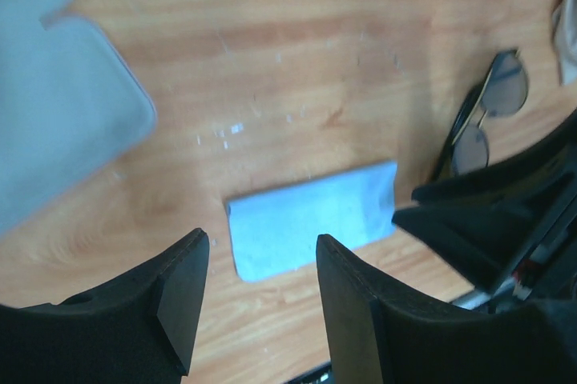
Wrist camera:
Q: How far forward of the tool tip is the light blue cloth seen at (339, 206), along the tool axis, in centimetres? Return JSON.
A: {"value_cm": 8.6}
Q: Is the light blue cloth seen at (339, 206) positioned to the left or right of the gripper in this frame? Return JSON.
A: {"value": "right"}
